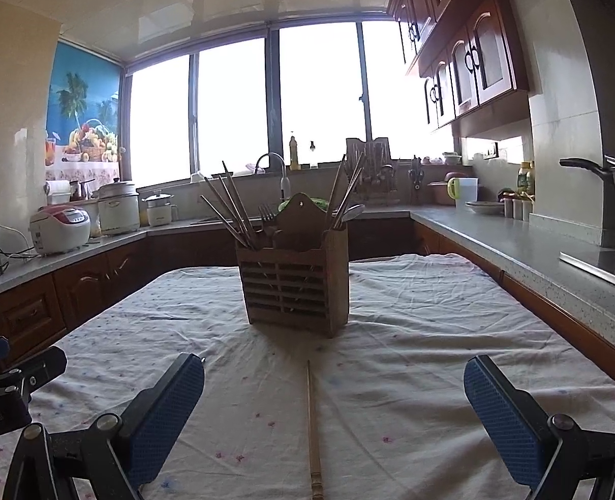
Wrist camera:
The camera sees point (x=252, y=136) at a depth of 2.01 metres.
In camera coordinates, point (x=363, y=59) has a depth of 1.82 metres.
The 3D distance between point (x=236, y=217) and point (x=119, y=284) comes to 1.17 metres.
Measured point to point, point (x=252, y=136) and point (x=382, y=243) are 1.21 metres apart.
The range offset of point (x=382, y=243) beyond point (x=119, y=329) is 0.96 metres.
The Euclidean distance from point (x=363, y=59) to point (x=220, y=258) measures 1.58 metres.
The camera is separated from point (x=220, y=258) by 1.54 metres.
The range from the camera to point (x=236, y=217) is 0.41 metres.
